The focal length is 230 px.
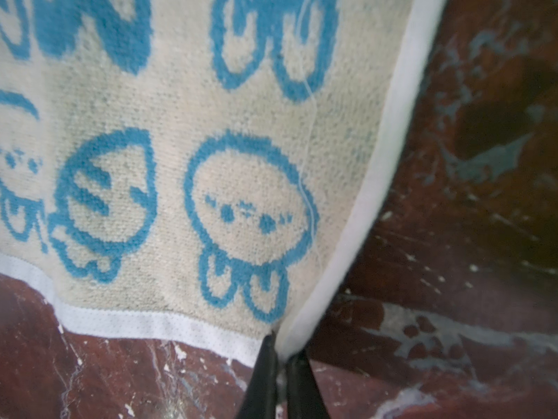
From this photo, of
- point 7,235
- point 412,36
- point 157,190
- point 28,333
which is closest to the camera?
point 412,36

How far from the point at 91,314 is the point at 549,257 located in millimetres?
184

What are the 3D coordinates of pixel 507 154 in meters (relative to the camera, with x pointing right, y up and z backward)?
(0.061, 0.014, -0.063)

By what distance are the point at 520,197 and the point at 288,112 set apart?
0.068 metres

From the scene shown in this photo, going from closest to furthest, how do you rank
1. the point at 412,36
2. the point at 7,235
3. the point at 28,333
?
the point at 412,36 → the point at 7,235 → the point at 28,333

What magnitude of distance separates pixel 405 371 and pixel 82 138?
5.83 inches

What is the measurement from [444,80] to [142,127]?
9.5 centimetres

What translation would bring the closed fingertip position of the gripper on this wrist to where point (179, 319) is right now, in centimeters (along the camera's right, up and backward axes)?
(-4.3, 0.5, -1.2)

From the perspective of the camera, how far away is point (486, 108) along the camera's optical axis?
0.061m

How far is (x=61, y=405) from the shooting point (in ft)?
0.536

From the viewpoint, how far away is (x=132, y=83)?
0.269 ft

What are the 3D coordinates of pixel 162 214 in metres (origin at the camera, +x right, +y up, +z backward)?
(-0.046, -0.002, -0.093)

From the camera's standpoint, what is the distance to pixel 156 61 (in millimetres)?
78

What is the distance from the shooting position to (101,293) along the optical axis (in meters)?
0.113

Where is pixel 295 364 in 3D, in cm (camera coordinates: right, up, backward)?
(0.5, -4.6, -7.5)

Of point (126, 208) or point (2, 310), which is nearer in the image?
point (126, 208)

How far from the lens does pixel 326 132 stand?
0.233ft

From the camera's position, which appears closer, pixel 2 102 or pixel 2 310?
pixel 2 102

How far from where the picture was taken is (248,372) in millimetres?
108

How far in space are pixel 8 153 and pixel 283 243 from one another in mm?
129

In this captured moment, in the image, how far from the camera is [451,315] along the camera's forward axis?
0.254 ft

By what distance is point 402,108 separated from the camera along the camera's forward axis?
0.065m

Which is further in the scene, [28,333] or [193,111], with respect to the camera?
[28,333]

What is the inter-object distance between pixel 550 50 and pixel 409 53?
0.099 ft

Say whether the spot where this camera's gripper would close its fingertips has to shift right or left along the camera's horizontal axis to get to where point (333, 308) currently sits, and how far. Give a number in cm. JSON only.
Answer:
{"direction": "right", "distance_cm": 2.2}

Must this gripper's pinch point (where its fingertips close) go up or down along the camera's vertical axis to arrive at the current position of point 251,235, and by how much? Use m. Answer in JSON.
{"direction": "up", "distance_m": 0.042}

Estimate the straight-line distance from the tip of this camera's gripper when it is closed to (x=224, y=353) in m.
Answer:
0.026
